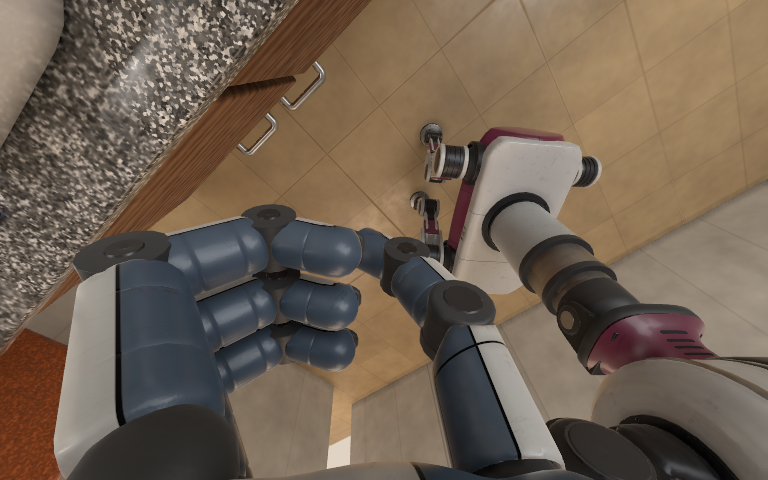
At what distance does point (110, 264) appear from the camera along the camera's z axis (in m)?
0.06

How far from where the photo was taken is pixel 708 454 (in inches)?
9.45

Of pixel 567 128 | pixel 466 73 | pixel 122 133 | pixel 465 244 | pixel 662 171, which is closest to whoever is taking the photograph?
pixel 122 133

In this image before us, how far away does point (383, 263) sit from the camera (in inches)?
4.64

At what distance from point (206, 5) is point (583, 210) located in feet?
5.57

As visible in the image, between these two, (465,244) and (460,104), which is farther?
(460,104)

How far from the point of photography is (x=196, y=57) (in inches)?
13.15

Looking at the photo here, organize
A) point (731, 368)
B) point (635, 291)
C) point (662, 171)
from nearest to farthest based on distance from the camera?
point (731, 368), point (662, 171), point (635, 291)

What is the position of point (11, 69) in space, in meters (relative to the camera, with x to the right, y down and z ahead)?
(-0.385, -0.176, 0.295)

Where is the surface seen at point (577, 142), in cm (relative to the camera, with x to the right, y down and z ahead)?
(87.4, -44.0, 128.9)

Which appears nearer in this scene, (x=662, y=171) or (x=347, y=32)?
(x=347, y=32)

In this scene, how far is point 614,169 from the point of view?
1.37m

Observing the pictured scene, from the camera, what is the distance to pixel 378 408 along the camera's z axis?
2.10 m

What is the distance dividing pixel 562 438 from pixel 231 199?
142.7 cm

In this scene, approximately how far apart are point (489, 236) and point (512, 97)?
0.70 metres

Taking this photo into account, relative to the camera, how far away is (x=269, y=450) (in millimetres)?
1513

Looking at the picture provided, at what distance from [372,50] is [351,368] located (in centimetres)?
191.6

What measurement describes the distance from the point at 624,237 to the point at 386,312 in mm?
1415

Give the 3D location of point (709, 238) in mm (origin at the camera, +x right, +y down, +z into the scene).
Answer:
(1652, -8, 1448)

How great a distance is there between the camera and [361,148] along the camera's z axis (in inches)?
48.91

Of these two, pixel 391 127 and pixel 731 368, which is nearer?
pixel 731 368

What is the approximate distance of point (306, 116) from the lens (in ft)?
3.81

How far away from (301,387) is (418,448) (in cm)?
82.7
